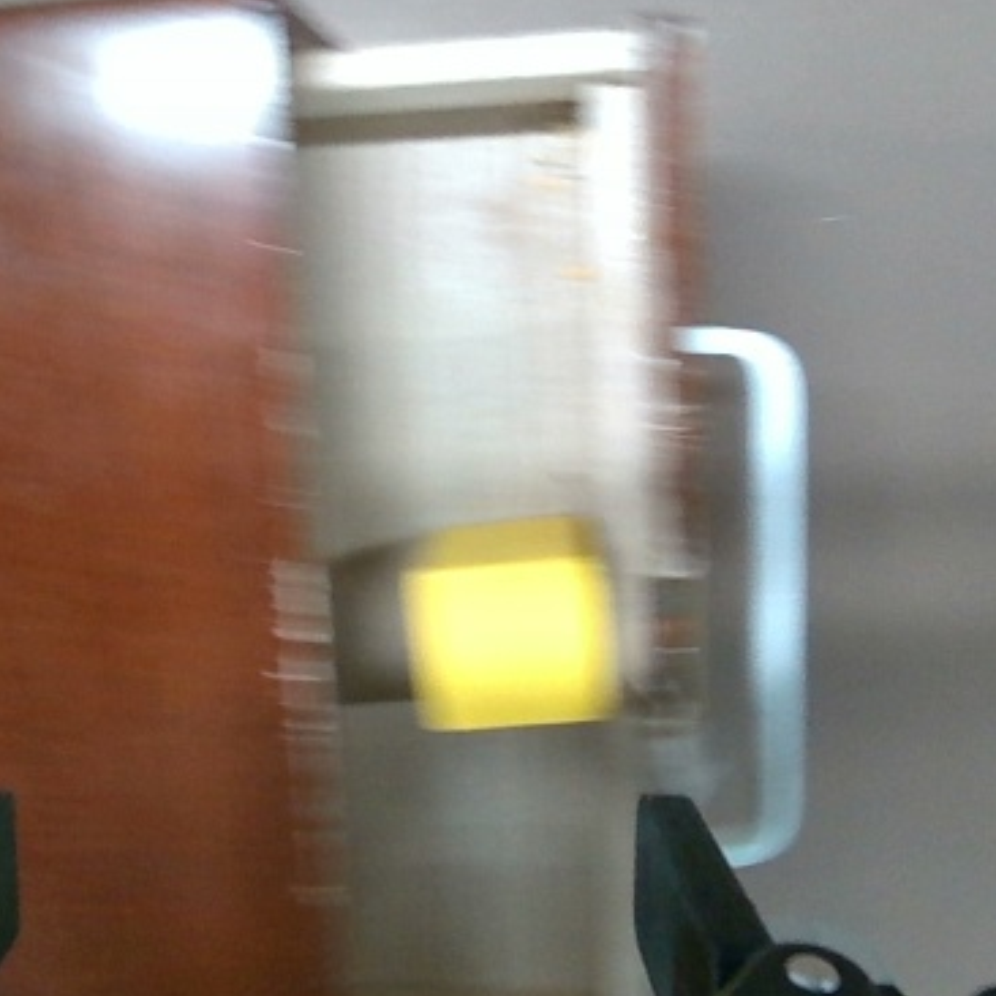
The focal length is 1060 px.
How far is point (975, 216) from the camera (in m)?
0.417
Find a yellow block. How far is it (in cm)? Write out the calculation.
Location: (510, 624)
Edges: (500, 524), (518, 725)
Apparent size = √((518 − 500)² + (725 − 524)²) = 202 px
True size ≈ 5.8 cm
Distance from the camera = focal length × true size ÷ apparent size = 1060 × 5.8 ÷ 202 = 30.4 cm
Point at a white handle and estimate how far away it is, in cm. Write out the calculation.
Location: (776, 463)
Edges: (736, 331), (784, 846)
Apparent size = √((784 − 736)² + (846 − 331)²) = 517 px
True size ≈ 23.2 cm
Distance from the camera = focal length × true size ÷ apparent size = 1060 × 23.2 ÷ 517 = 47.6 cm
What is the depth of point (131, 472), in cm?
26.8
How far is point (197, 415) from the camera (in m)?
0.262
